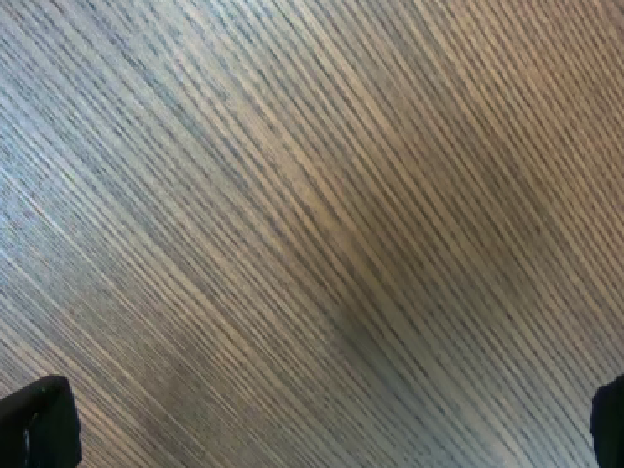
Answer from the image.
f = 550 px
Q: Estimate the true distance between the spot at column 524, row 418 and the spot at column 279, row 84.
A: 0.119 meters
Q: What's the depth to the spot at column 279, row 84?
A: 0.138 meters
Q: depth from camera for the spot at column 173, row 128
A: 0.142 meters
Q: Check: the spot at column 143, row 192 nearer than 0.1 meters to camera? Return a boolean.
A: false
Q: Which is further off, the spot at column 136, row 467 or the spot at column 64, row 74?
A: the spot at column 136, row 467
Q: Compute the depth of the spot at column 524, row 418 in camera coordinates.
A: 0.160 meters
